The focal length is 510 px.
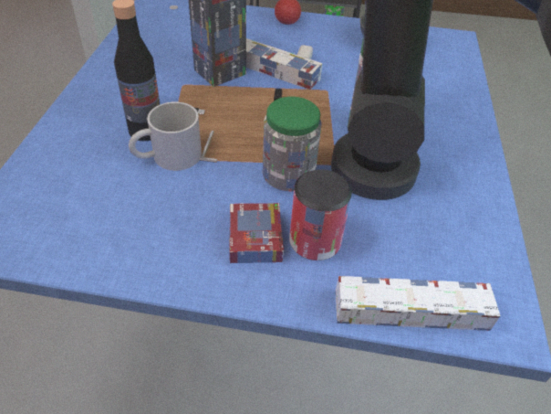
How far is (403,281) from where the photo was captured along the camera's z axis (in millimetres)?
643

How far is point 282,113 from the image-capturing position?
0.718m

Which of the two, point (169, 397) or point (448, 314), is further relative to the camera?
point (169, 397)

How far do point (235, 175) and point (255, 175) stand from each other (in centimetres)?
3.2

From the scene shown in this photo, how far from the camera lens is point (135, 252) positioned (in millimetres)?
702

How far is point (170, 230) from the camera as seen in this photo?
730mm

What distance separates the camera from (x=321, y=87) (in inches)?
38.81

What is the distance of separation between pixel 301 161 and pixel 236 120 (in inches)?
8.51

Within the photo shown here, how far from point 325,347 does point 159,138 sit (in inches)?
41.86

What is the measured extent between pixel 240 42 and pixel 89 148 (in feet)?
1.107

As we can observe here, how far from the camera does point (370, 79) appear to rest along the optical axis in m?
0.673

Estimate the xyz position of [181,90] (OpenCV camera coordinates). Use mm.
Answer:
(-178, -221, 958)

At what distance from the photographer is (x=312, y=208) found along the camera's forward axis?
627mm

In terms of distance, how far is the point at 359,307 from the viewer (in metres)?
0.616

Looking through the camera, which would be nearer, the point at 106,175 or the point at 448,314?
the point at 448,314

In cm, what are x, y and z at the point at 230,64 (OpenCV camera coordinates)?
(-8.7, -27.3, 96.0)
